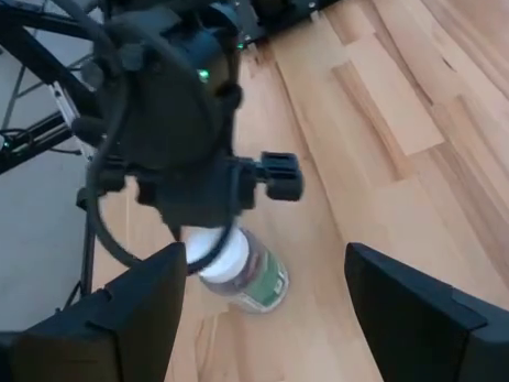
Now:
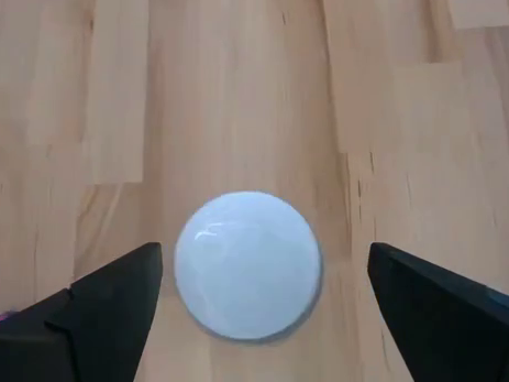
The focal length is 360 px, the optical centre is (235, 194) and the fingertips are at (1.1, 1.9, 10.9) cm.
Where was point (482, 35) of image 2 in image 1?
[426, 154]
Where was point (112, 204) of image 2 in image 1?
[213, 330]
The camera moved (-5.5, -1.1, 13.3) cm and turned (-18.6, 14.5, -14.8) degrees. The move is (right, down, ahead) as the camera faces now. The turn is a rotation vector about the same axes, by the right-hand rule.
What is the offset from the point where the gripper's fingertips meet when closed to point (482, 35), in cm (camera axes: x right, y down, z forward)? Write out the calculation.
Match in image 1: (426, 154)
Lens distortion: small
Without the rotation = (426, 154) rotated by (18.6, -14.5, 14.8) degrees = (348, 78)
Shift in x = 348 - 482 = -134 px
Pixels from centre = 348 - 235 = 113 px
Depth = (focal length · move right - pixels from centre · move ahead) / shift = (360 · (-5.5) - 113 · 13.3) / (-134) = (-1980 - 1502.9) / (-134) = -3482.9 / (-134) = 26.0 cm
Right of the camera ≈ 18.1 cm
Down from the camera ≈ -11.6 cm
Offset = (right, down, depth) - fingertips = (18.1, -11.6, 26.0) - (1.1, 1.9, 10.9) = (17.0, -13.5, 15.1) cm
If I closed now, would that point be between the fingertips? no
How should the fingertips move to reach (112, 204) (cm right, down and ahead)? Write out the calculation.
Match in image 1: (213, 330)
Lens distortion: small
Without the rotation = (213, 330) rotated by (18.6, -14.5, 14.8) degrees = (103, 190)
Shift in y = 190 - 204 = -14 px
Pixels from centre = 190 - 194 = -4 px
Depth = (focal length · move down - pixels from centre · move ahead) / shift = (360 · (-1.1) - (-4) · 13.3) / (-14) = (-396 - (-53.2)) / (-14) = -342.8 / (-14) = 24.5 cm
Right of the camera = (x - centre x) · depth / focal length = (112 - 235) · 24.5 / 360 = -8.4 cm
Down from the camera = (y - centre y) · depth / focal length = (204 - 194) · 24.5 / 360 = 0.7 cm
Offset = (right, down, depth) - fingertips = (-8.4, 0.7, 24.5) - (1.1, 1.9, 10.9) = (-9.5, -1.2, 13.6) cm
If I closed now, would that point be between the fingertips? no
